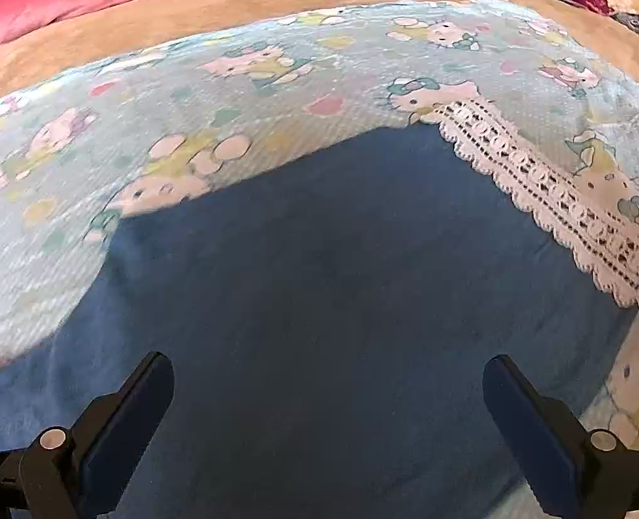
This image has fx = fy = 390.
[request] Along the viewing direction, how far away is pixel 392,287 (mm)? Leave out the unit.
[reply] 199
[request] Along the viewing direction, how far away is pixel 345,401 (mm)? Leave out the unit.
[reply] 167
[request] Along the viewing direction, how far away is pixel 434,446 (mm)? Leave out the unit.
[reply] 151
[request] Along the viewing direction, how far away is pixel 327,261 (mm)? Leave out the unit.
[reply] 211
